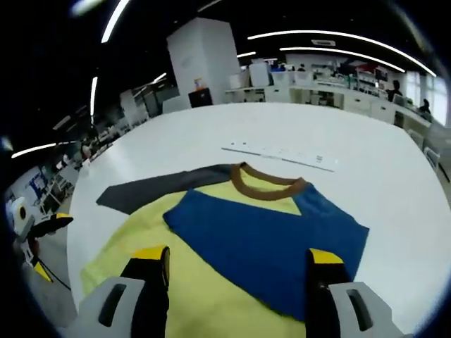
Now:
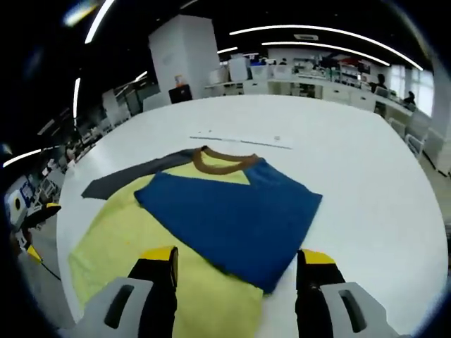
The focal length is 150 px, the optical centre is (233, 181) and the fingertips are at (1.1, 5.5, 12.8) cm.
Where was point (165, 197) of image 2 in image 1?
[203, 224]
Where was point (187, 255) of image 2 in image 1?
[230, 292]
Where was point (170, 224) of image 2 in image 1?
[206, 255]
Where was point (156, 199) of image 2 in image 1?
[189, 224]
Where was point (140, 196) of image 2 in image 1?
[170, 218]
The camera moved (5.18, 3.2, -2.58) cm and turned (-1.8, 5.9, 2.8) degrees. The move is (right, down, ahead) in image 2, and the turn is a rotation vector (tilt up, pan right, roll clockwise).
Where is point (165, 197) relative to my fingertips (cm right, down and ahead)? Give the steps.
In image 1: (203, 224)
Lens distortion: small
With the camera's turn undone = (203, 224) rotated by (1.8, -5.9, -2.8) degrees = (189, 222)
Shift in y = 222 - 197 = 25 px
Pixels from centre = 222 - 181 = 41 px
Depth = (focal length · move down - pixels from centre · move ahead) / shift = (150 · 3.2 - 41 · (-2.58)) / 25 = (480 - (-105.78)) / 25 = 585.78 / 25 = 23.4 cm
Right of the camera ≈ -11.5 cm
Down from the camera ≈ 2.7 cm
From the fingertips = (right, down, depth) - fingertips = (-11.5, 2.7, 23.4) - (1.1, 5.5, 12.8) = (-12.6, -2.8, 10.6) cm
Between the fingers? no
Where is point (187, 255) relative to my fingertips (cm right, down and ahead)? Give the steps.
In image 1: (230, 292)
Lens distortion: too large to triangulate
Estimated depth ≈ 15.6 cm
Right of the camera ≈ -5.4 cm
Down from the camera ≈ 8.8 cm
From the fingertips = (right, down, depth) - fingertips = (-5.4, 8.8, 15.6) - (1.1, 5.5, 12.8) = (-6.5, 3.3, 2.8) cm
Between the fingers? no
